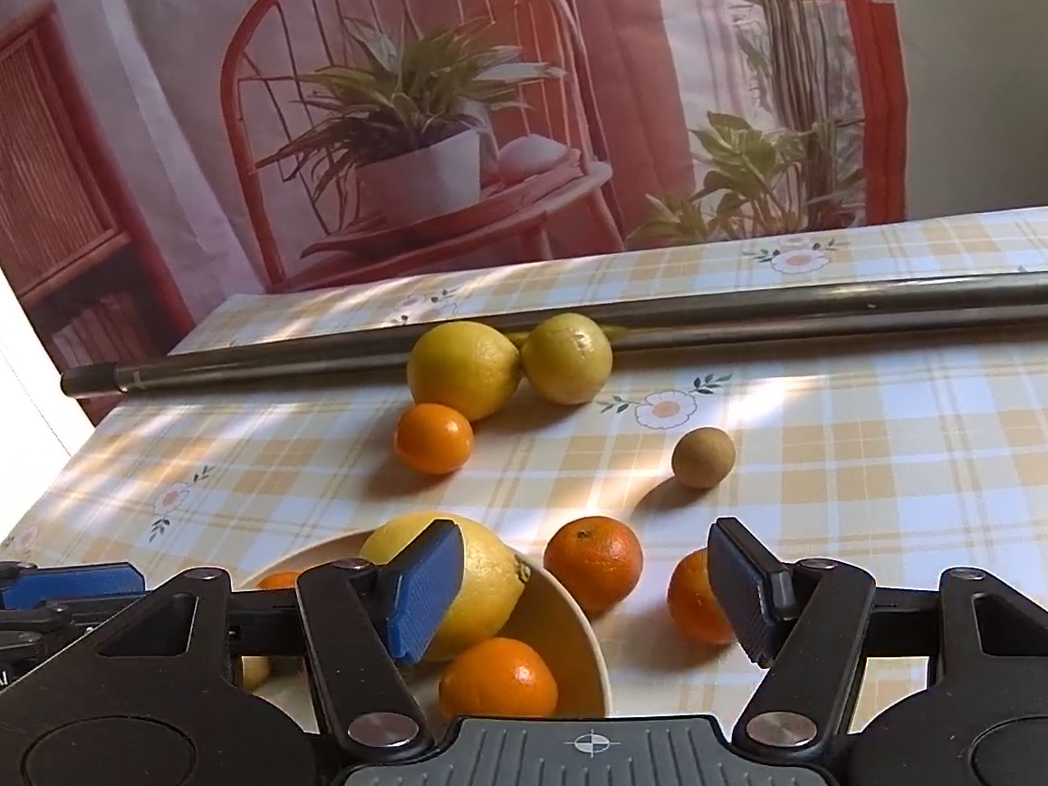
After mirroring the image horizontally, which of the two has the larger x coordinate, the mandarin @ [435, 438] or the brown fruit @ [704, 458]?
the mandarin

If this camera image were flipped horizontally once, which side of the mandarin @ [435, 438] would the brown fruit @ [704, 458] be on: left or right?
left

